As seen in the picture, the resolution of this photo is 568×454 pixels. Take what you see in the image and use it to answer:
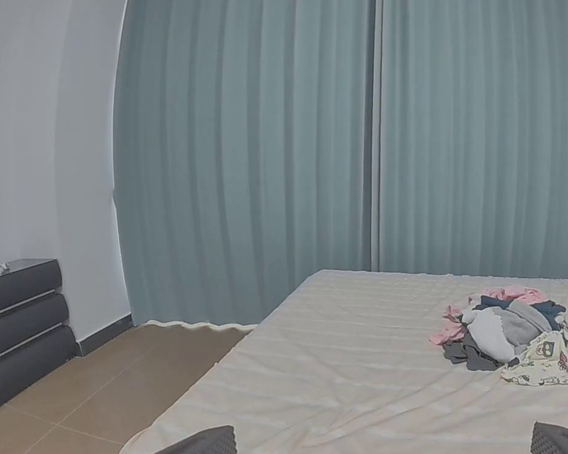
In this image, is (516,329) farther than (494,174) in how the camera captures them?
No

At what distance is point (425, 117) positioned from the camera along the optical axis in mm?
1539

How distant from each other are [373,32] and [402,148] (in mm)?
670

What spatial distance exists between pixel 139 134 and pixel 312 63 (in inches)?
43.95

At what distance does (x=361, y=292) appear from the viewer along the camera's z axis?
118.3 centimetres

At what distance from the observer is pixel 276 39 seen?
172.5 centimetres

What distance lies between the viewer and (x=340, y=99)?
1659 mm

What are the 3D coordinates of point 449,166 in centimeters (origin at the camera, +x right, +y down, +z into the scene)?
(85.5, -34.8, 153.2)

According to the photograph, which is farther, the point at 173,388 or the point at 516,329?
the point at 173,388

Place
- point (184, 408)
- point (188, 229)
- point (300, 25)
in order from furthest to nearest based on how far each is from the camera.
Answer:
point (188, 229)
point (300, 25)
point (184, 408)

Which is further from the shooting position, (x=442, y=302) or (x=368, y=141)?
(x=368, y=141)

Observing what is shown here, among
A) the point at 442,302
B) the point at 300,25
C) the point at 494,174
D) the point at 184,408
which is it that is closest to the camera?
the point at 184,408

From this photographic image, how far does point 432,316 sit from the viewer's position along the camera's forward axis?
874 millimetres

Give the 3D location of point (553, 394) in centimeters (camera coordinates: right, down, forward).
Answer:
(49.6, 31.5, 39.9)

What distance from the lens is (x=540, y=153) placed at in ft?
4.50

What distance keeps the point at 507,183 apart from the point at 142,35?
2.40 metres

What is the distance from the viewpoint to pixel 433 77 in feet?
4.94

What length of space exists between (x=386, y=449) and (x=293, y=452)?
0.451 feet

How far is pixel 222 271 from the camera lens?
1.97m

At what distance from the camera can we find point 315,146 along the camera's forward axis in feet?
5.67

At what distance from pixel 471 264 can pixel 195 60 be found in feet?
6.55

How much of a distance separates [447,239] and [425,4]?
1.34 metres

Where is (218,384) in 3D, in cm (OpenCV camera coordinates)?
(-15.2, 32.1, 63.4)
